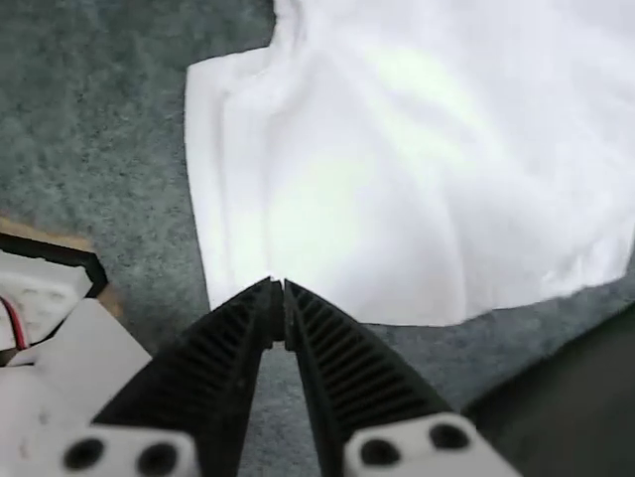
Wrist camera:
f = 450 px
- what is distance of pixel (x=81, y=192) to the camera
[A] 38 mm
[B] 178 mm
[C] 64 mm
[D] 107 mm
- [B]
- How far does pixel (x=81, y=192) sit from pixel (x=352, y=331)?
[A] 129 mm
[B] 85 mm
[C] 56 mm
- [A]
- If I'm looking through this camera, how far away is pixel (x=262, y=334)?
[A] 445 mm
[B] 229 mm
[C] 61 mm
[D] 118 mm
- [D]
